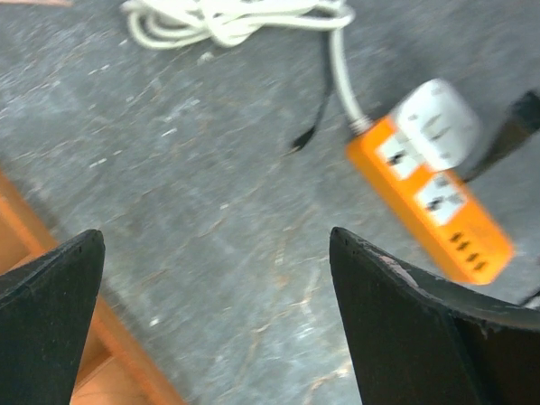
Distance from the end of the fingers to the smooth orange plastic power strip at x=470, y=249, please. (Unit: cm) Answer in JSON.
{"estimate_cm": 27.0}

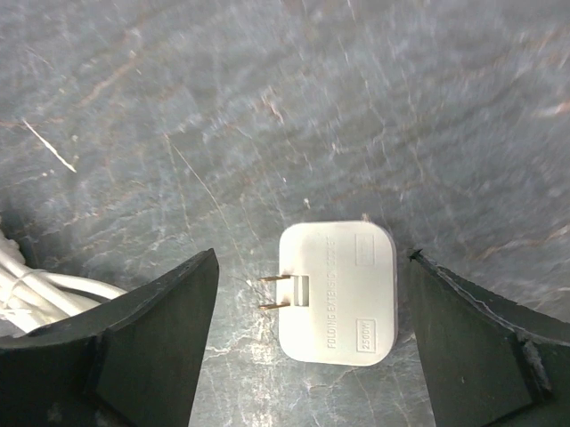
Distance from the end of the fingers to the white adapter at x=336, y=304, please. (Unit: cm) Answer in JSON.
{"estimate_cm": 3.5}

